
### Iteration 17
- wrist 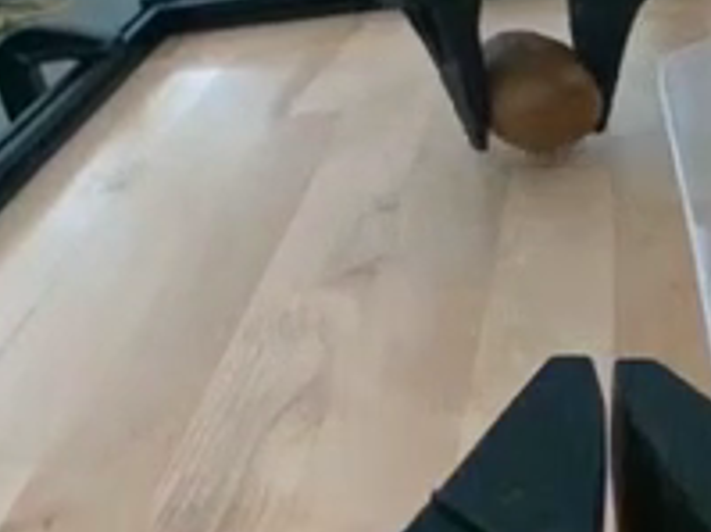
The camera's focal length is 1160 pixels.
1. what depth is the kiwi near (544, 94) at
about 47.8 cm
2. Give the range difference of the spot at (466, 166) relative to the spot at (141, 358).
about 7.5 cm
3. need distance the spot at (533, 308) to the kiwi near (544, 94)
about 11.1 cm
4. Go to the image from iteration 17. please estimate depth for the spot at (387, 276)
about 45.2 cm

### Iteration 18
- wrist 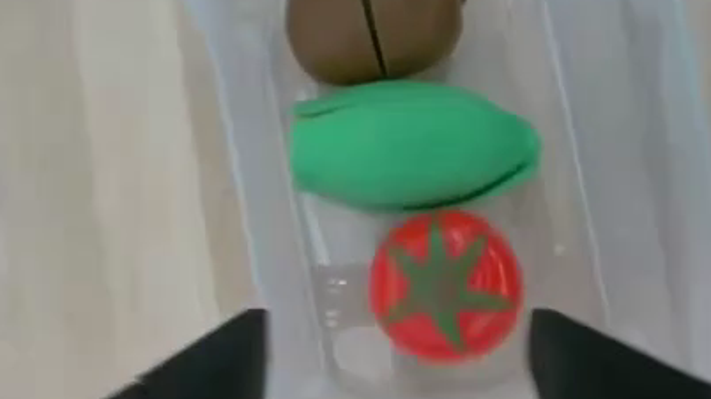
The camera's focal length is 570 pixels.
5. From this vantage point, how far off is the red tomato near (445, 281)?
about 19.6 cm
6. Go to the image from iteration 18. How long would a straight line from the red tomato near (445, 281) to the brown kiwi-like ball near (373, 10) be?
about 9.6 cm

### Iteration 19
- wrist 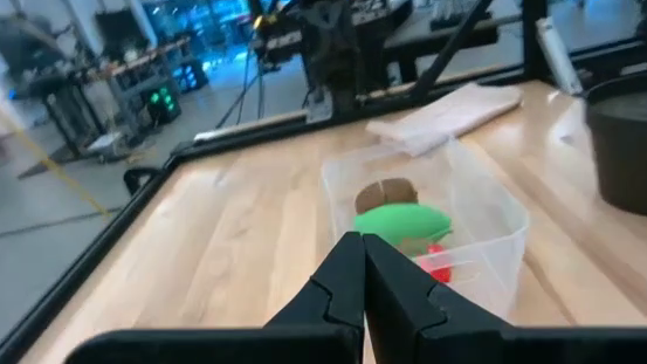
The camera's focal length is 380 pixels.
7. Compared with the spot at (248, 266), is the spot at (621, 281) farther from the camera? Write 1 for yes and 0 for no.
0
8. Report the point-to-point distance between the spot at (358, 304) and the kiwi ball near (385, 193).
about 34.3 cm
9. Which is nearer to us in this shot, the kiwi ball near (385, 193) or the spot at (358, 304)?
the spot at (358, 304)
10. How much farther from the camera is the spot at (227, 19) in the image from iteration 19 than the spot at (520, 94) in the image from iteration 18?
460.3 cm
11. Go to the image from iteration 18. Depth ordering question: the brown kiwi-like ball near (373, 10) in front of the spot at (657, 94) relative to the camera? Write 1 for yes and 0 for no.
1
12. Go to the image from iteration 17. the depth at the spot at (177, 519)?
about 36.1 cm
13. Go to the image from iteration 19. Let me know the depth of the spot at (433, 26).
about 102.0 cm
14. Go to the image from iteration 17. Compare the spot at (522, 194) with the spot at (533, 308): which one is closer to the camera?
the spot at (533, 308)
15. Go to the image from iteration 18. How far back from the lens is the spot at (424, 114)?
about 19.9 cm
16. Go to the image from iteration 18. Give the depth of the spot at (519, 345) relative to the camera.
about 23.0 cm
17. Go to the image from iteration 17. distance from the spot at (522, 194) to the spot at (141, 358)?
about 16.7 cm
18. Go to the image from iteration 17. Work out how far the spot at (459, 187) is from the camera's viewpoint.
about 50.3 cm
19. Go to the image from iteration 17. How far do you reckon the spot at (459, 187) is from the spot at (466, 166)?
about 1.9 cm
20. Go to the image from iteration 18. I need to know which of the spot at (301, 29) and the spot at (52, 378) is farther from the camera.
the spot at (52, 378)
